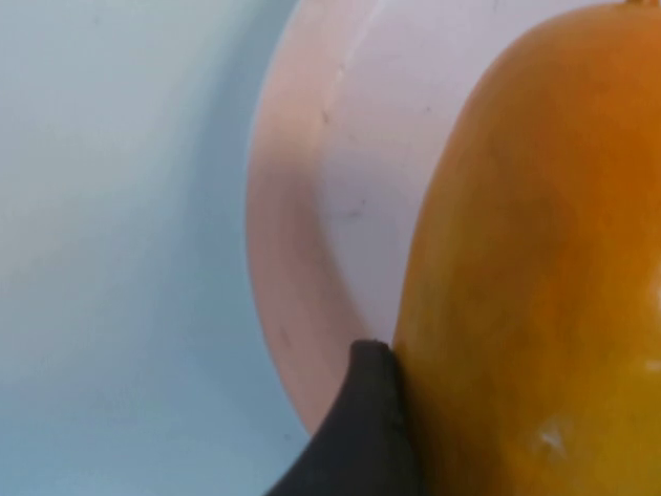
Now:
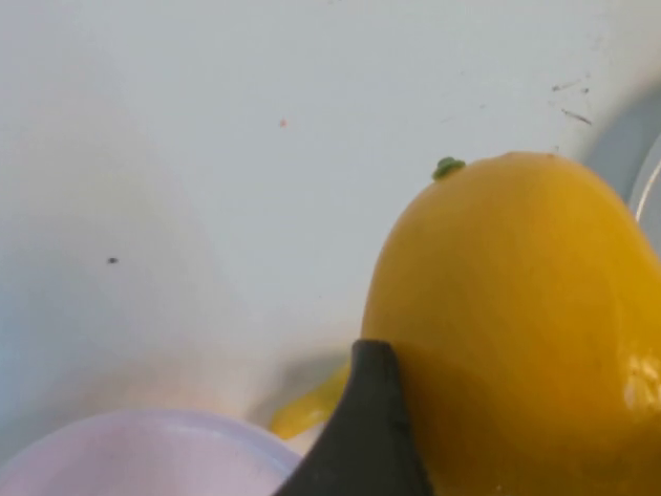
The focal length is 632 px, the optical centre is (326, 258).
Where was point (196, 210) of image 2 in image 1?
out of view
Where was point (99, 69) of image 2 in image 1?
out of view
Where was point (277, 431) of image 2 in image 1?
out of view
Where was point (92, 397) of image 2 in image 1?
out of view
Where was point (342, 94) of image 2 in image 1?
out of view
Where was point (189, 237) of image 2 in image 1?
out of view
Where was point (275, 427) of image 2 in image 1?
out of view
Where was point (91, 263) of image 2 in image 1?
out of view
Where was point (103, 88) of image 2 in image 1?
out of view
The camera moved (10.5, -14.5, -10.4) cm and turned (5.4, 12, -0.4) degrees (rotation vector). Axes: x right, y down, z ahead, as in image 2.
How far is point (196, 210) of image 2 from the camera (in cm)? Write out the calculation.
Same point in image 1: out of view, so can't triangulate
Estimated depth ≈ 29.0 cm
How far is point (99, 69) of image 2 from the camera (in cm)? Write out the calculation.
Same point in image 1: out of view, so can't triangulate
Estimated depth ≈ 28.8 cm
